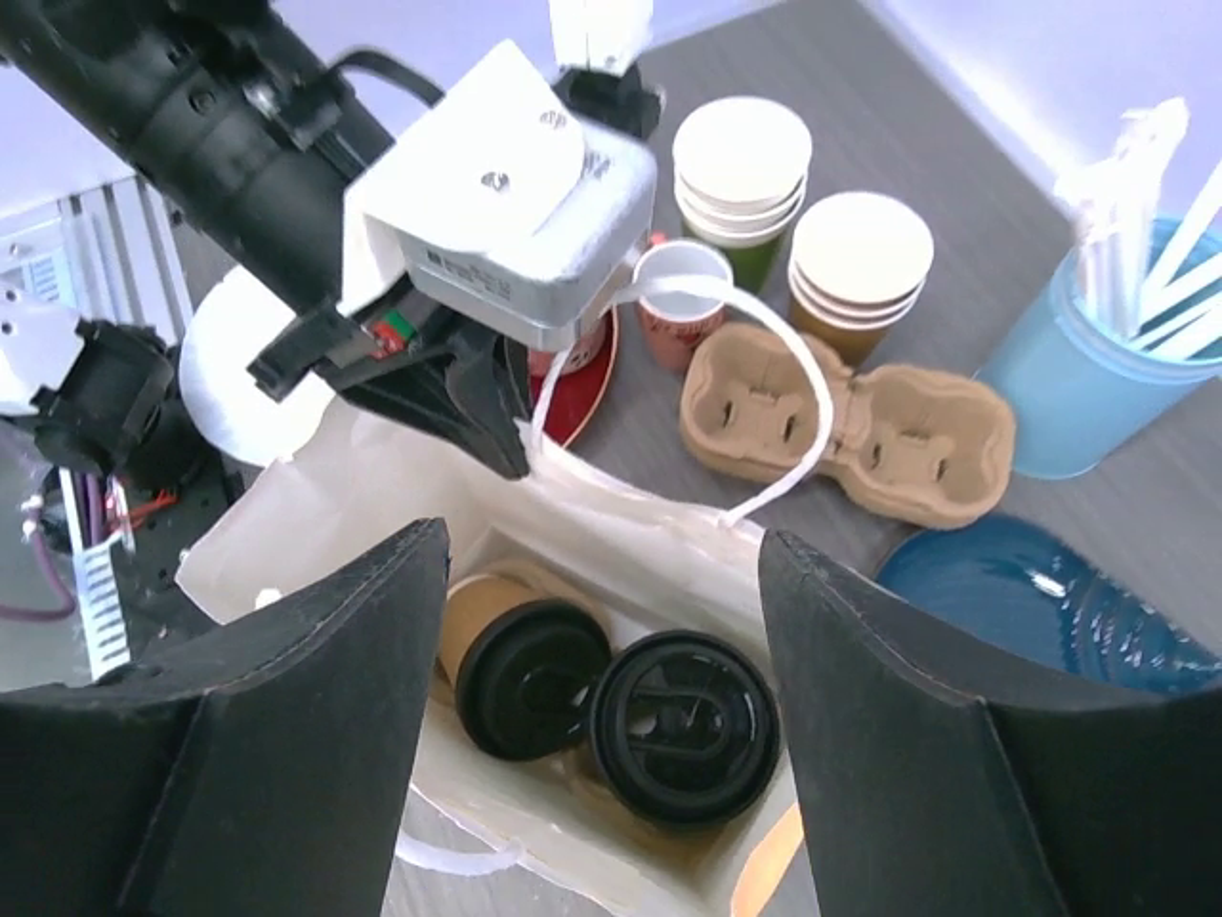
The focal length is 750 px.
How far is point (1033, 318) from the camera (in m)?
0.460
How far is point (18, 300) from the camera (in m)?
0.402
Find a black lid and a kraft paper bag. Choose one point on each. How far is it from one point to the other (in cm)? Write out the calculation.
Black lid: at (684, 725), depth ≈ 33.6 cm
Kraft paper bag: at (669, 564), depth ≈ 33.0 cm
Gap across the image ≈ 7.4 cm
Depth gap = 33.6 − 33.0 = 0.6 cm
Straight-line distance = √(gap across the image² + depth gap²) = √(7.4² + 0.6²) = 7.4 cm
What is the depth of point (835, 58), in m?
0.719
